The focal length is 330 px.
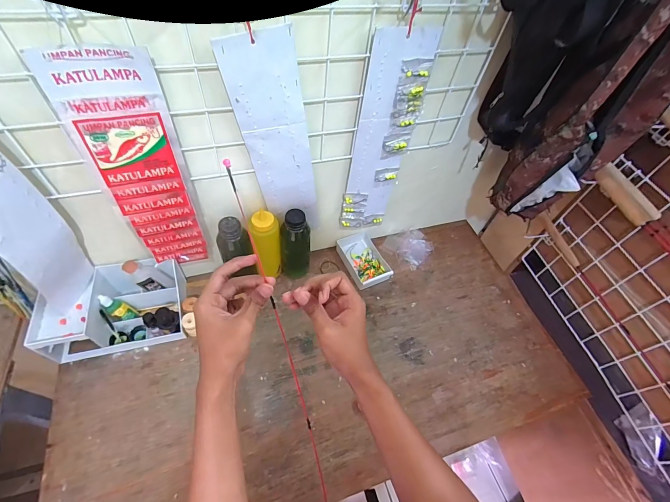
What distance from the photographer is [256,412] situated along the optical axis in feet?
1.976

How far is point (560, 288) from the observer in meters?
0.761

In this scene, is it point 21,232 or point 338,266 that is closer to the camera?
point 21,232

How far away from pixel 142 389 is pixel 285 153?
50.1 cm

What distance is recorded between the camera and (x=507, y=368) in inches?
27.18

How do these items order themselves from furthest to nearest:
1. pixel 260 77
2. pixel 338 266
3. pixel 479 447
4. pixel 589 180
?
1. pixel 479 447
2. pixel 338 266
3. pixel 589 180
4. pixel 260 77

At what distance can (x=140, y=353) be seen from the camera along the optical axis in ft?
2.094

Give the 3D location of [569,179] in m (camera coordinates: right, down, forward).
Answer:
(0.397, -0.120, 0.552)

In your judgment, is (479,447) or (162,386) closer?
(162,386)

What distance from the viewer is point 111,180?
46.1 centimetres

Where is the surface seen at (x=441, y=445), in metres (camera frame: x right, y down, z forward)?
(0.196, 0.358, 0.599)

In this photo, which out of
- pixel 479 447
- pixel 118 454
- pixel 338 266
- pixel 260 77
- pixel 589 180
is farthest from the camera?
pixel 479 447

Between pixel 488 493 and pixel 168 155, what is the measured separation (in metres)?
1.456

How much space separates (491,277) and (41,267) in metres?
0.894

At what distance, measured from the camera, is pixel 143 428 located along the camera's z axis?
568 mm

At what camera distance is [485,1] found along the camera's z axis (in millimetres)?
455

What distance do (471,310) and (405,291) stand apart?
158 millimetres

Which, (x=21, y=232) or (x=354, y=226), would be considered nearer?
(x=21, y=232)

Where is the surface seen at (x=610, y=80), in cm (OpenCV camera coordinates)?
(36.1, -22.3, 42.8)

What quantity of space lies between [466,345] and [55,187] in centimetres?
79.5

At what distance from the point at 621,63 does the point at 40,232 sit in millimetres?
816

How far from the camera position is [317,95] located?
1.623 ft

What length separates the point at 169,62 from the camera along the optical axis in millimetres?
407
